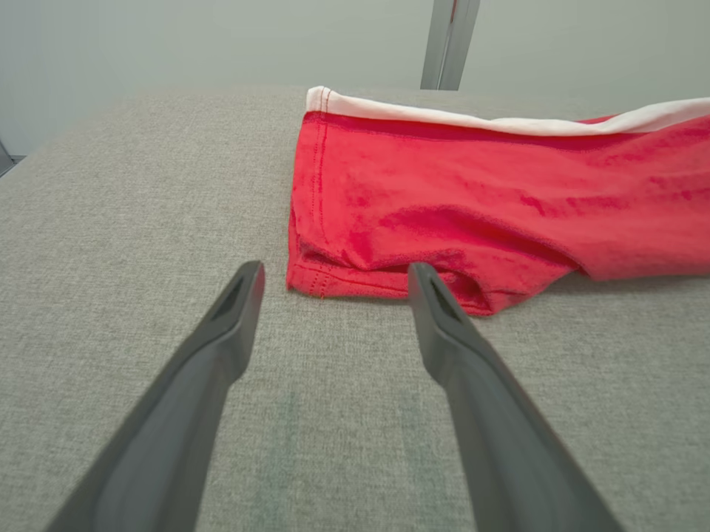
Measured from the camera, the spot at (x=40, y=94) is 68.3 centimeters away.
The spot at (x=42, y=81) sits 66.2 centimeters from the camera.
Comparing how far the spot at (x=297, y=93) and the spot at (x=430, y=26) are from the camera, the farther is the spot at (x=430, y=26).
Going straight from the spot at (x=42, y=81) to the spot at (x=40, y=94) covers 3.5 centimeters.
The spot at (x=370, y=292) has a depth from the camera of 17.1 centimeters.
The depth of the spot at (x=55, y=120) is 72.5 centimeters.
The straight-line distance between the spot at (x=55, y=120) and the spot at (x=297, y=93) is 72.2 centimeters.
